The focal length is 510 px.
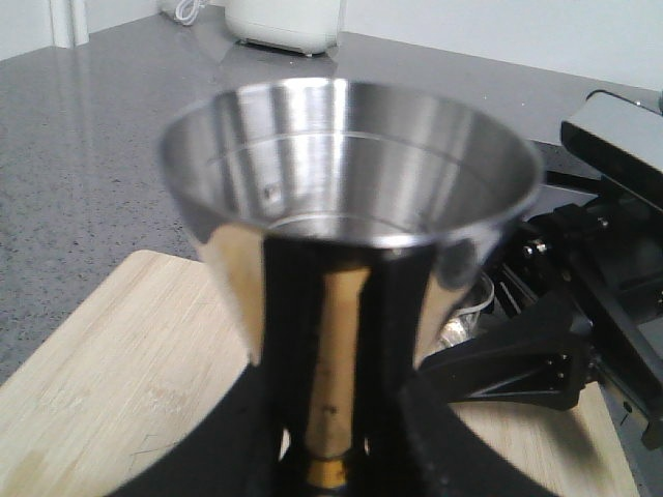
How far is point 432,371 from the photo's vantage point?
215 mm

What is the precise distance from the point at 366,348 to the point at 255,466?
20 millimetres

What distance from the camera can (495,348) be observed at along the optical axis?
213 millimetres

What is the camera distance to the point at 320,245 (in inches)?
2.23

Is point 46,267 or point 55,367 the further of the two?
point 46,267

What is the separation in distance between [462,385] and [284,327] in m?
0.17

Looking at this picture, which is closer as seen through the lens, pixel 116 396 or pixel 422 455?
pixel 422 455

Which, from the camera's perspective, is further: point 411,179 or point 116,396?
point 116,396

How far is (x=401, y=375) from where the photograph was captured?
3.00 inches

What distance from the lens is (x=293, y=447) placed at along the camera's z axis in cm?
8.6

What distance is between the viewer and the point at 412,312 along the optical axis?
0.07m

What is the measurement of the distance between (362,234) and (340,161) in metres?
0.02

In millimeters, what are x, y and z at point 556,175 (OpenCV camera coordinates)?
(330, -77, 755)

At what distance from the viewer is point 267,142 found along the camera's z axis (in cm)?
10.9

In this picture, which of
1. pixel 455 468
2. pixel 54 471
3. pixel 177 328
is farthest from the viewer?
pixel 177 328

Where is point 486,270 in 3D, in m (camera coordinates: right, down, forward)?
(0.082, 0.023, 0.271)

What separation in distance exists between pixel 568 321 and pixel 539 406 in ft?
0.23

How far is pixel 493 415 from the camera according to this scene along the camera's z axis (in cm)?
24.9

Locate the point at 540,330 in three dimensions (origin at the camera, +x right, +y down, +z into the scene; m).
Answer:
(0.086, 0.043, 0.213)

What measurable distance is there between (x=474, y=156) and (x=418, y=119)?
15mm

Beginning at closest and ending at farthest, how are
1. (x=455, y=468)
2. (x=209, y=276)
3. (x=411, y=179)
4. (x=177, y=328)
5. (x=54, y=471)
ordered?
(x=455, y=468), (x=411, y=179), (x=54, y=471), (x=177, y=328), (x=209, y=276)

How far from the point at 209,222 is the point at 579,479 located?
9.09 inches

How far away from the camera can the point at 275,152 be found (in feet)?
0.36
